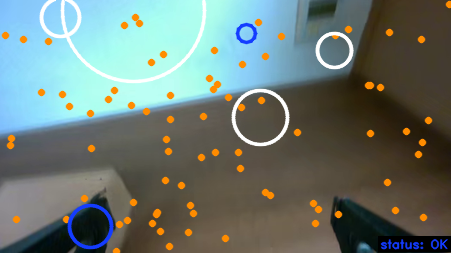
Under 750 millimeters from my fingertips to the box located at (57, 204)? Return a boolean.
true
